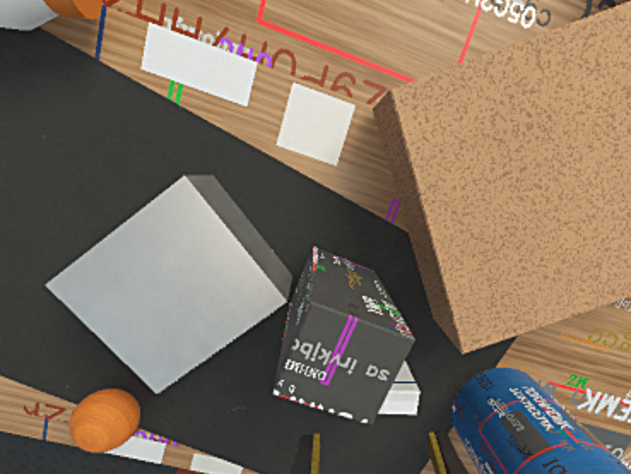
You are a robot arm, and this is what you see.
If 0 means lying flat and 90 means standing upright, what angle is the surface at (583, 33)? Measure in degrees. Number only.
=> 0
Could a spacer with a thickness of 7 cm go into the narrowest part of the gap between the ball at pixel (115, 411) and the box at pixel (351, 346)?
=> yes
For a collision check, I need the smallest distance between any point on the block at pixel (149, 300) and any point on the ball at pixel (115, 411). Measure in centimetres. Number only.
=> 4
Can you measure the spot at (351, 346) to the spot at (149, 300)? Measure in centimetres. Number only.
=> 11
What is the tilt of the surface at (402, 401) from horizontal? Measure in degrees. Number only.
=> 2
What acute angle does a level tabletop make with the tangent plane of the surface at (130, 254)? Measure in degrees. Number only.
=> 0
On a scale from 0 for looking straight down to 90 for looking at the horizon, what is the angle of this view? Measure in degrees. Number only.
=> 10
